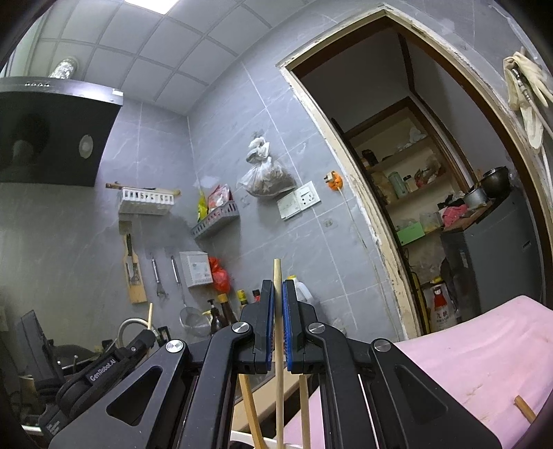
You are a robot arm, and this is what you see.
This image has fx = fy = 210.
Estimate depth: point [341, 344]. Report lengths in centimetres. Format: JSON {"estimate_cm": 6.8}
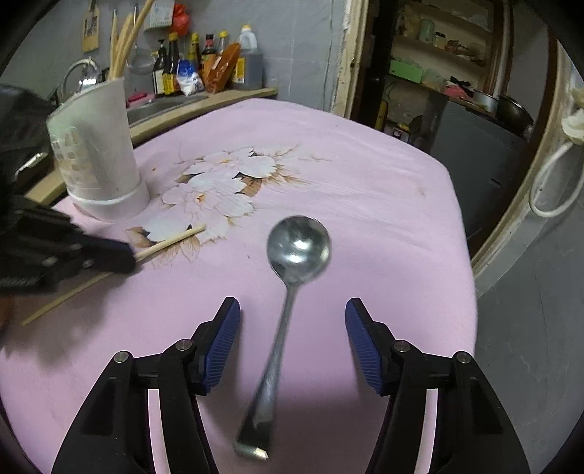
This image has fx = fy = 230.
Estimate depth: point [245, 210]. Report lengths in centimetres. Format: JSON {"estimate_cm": 19.3}
